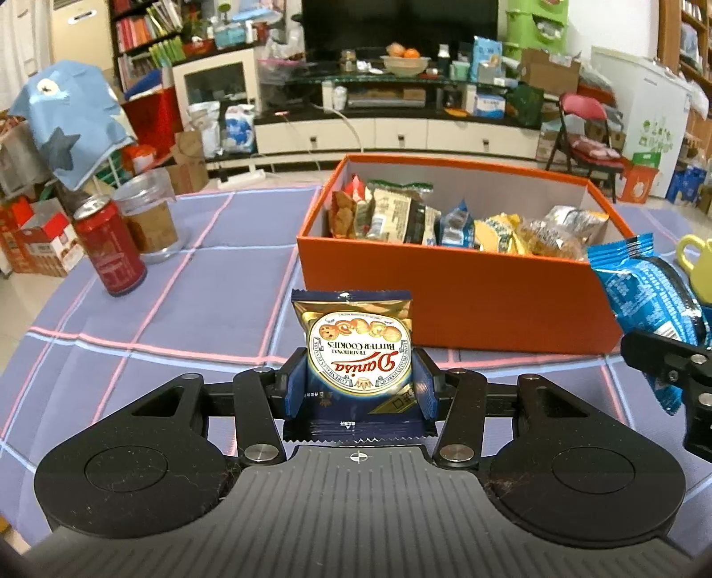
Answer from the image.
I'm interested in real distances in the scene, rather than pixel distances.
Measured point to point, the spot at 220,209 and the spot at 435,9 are 1.545 m apart.
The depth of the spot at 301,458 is 0.061 m.
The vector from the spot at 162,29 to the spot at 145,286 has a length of 1.957 m.
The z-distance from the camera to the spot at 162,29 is 1.253 m.
